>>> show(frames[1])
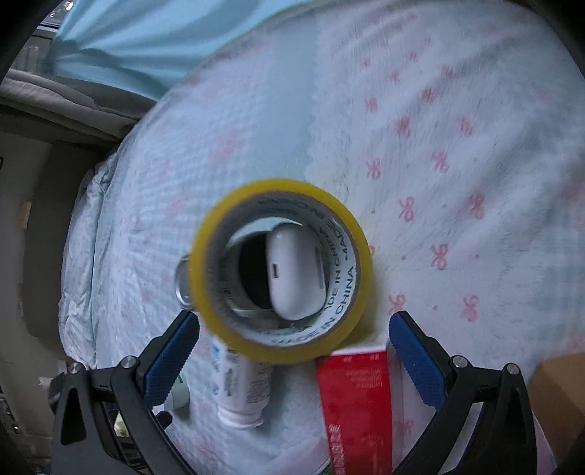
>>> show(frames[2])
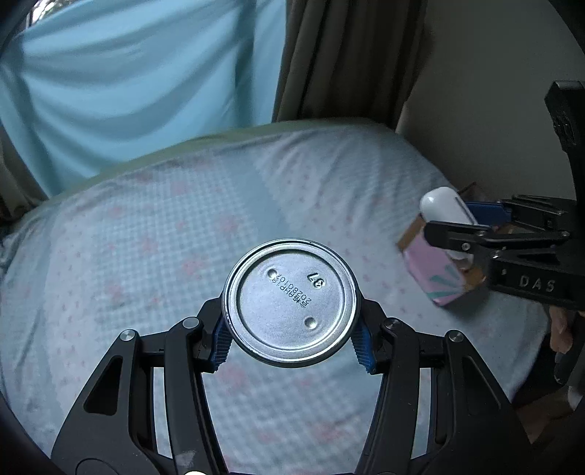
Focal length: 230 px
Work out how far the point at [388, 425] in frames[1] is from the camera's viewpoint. About 8.5 centimetres.
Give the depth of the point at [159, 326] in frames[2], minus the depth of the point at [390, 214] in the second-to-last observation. 15.2 centimetres.
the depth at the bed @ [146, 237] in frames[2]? About 37.4 centimetres.
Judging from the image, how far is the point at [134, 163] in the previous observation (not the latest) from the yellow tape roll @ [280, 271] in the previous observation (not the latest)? About 54.1 centimetres.
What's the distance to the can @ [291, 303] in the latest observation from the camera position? About 8.3 centimetres.
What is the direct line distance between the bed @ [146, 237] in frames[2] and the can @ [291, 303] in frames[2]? About 40.9 centimetres.
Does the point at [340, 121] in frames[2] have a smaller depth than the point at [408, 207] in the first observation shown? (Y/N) N.
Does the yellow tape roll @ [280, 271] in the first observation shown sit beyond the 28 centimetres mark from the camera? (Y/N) N.
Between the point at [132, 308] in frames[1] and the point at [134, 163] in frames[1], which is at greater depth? The point at [134, 163] in frames[1].
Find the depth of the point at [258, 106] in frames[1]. About 19.8 centimetres.
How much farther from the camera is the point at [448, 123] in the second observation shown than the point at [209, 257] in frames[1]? 52.1 centimetres.
